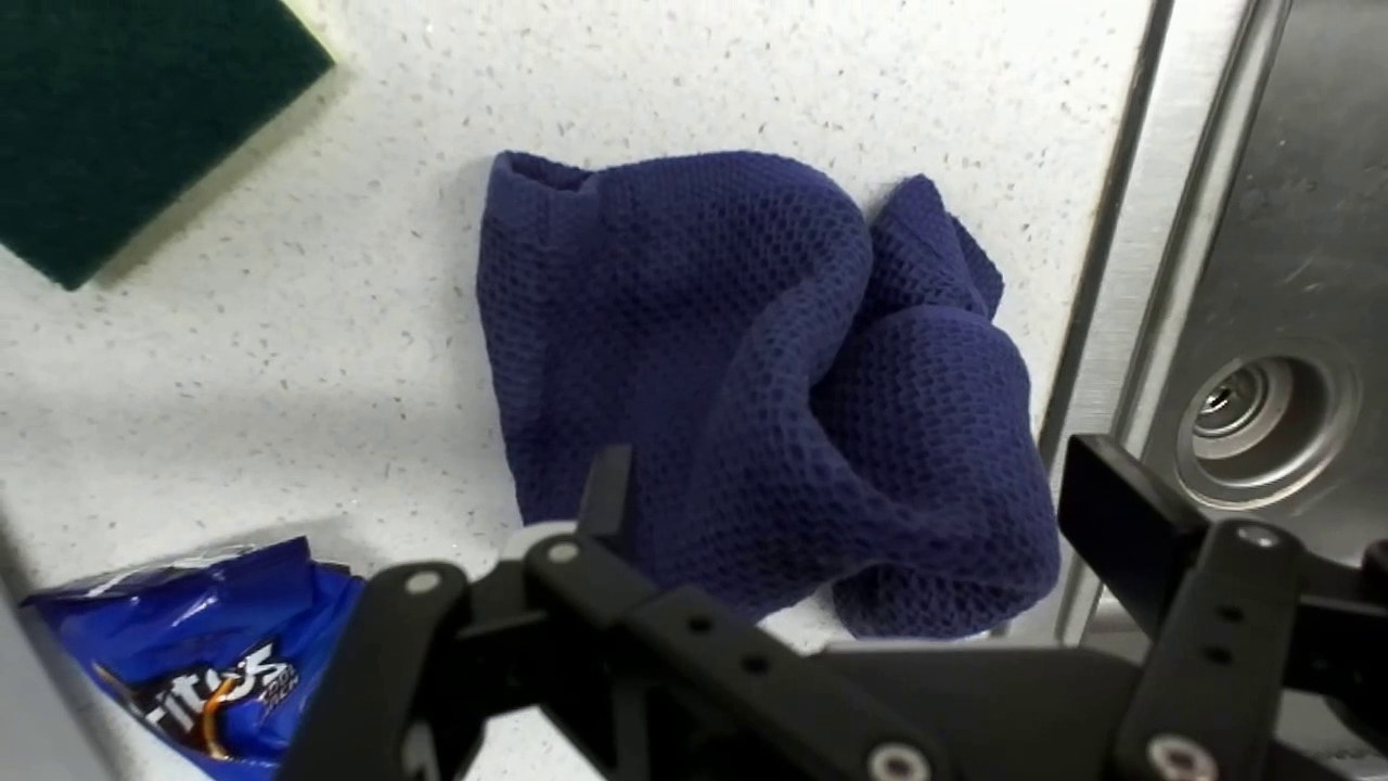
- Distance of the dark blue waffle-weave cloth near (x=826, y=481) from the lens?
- 15.8 centimeters from the camera.
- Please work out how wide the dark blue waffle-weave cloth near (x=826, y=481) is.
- I'd say 15.7 centimeters.
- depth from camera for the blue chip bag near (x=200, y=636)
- Somewhere near 25.1 centimeters.
